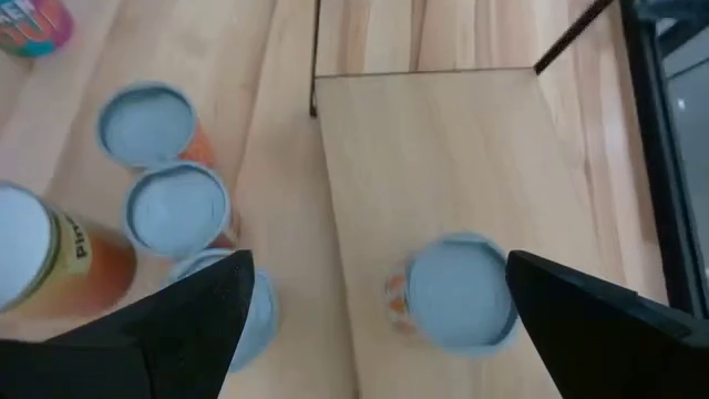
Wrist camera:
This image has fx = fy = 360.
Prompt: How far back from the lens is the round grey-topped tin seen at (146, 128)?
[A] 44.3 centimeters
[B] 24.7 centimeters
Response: [B] 24.7 centimeters

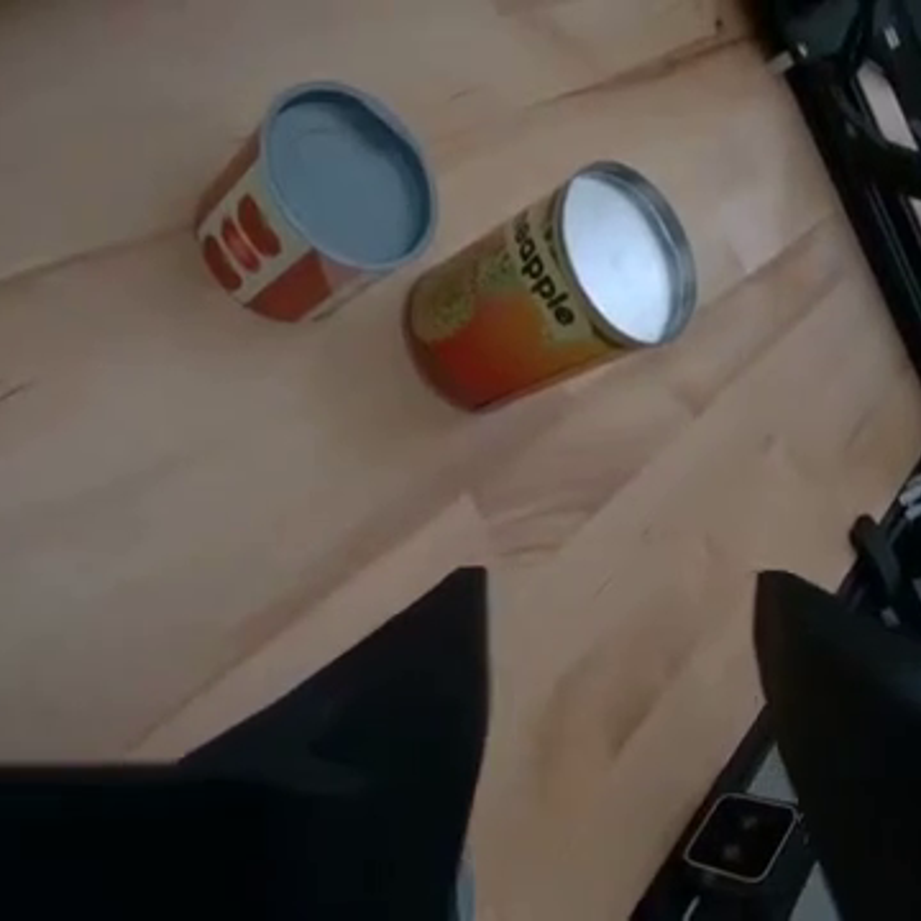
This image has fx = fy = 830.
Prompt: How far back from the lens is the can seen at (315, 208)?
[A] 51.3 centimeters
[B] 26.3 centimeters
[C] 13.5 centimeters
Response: [B] 26.3 centimeters

